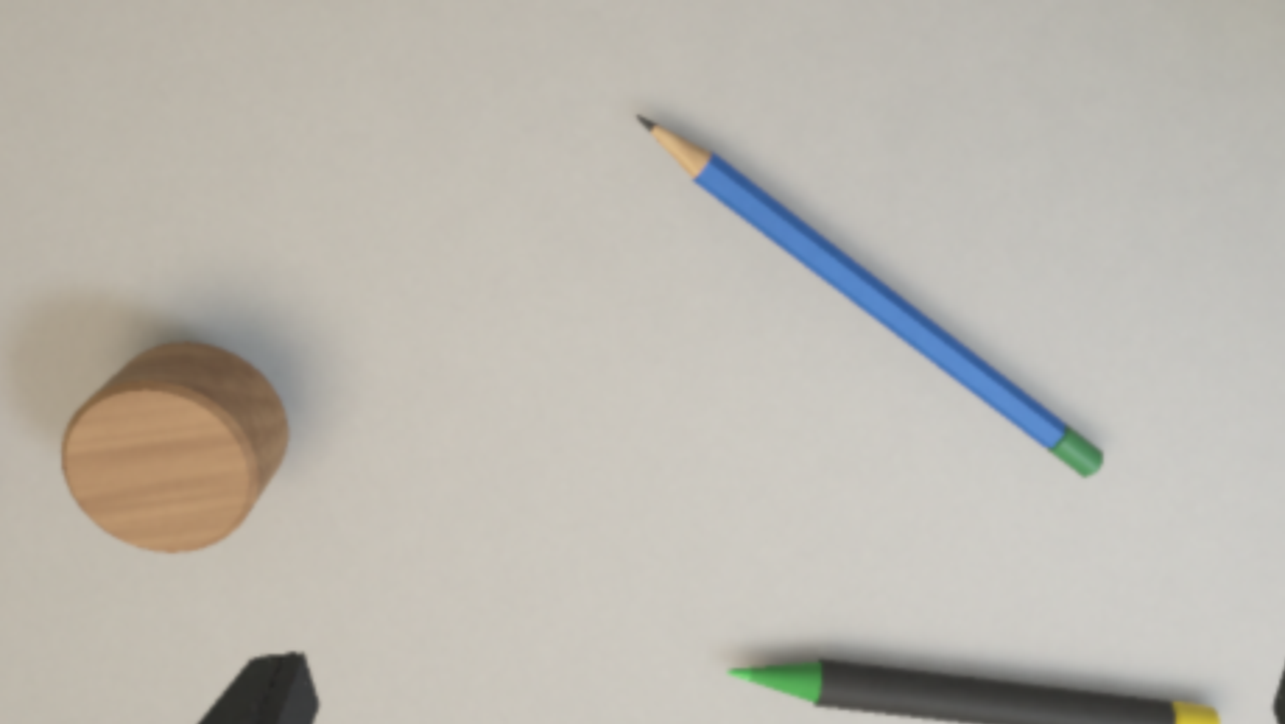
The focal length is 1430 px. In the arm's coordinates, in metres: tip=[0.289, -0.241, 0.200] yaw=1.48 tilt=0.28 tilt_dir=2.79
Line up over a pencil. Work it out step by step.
Pencil: at (878, 300)
Where the gripper would land: (745, 275)
Offset right in the picture ~ 0.027 m
Offset up in the picture ~ -0.004 m
Picture right, in the arm's axes = (cos(yaw), sin(yaw)) = (cos(1.48), sin(1.48)) = (0.091, 0.996)
Picture up, in the arm's axes = (-sin(yaw), cos(yaw)) = (-0.996, 0.091)
Move = offset right * picture right + offset up * picture up = 0.027 * (0.091, 0.996) + (-0.004) * (-0.996, 0.091) = (0.006, 0.027) m
Goal = tip + move = (0.289, -0.241) + (0.006, 0.027) = (0.295, -0.214) m
Length of the move = sqrt(0.006**2 + 0.027**2) = 0.028 m
Lined up before moving (within 0.02 m)? 0.028 >= 0.02, so no
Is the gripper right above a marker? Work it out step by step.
Marker: at (993, 703)
Where the gripper would land: (745, 275)
Offset right in the picture ~ 0.056 m
Offset up in the picture ~ -0.100 m
Picture right, in the arm's axes = (cos(yaw), sin(yaw)) = (cos(1.48), sin(1.48)) = (0.091, 0.996)
Picture up, in the arm's axes = (-sin(yaw), cos(yaw)) = (-0.996, 0.091)
Move = offset right * picture right + offset up * picture up = 0.056 * (0.091, 0.996) + (-0.100) * (-0.996, 0.091) = (0.105, 0.047) m
Goal = tip + move = (0.289, -0.241) + (0.105, 0.047) = (0.394, -0.194) m
Length of the move = sqrt(0.105**2 + 0.047**2) = 0.115 m
Lined up (within 0.02 m)? 0.115 >= 0.02, so no
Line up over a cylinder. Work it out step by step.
Cylinder: at (174, 448)
Where the gripper would land: (745, 275)
Offset right in the picture ~ -0.111 m
Offset up in the picture ~ -0.025 m
Picture right, in the arm's axes = (cos(yaw), sin(yaw)) = (cos(1.48), sin(1.48)) = (0.091, 0.996)
Picture up, in the arm's axes = (-sin(yaw), cos(yaw)) = (-0.996, 0.091)
Move = offset right * picture right + offset up * picture up = -0.111 * (0.091, 0.996) + (-0.025) * (-0.996, 0.091) = (0.015, -0.113) m
Goal = tip + move = (0.289, -0.241) + (0.015, -0.113) = (0.304, -0.354) m
Length of the move = sqrt(0.015**2 + (-0.113)**2) = 0.114 m
Lined up before moving (within 0.02 m)? 0.114 >= 0.02, so no
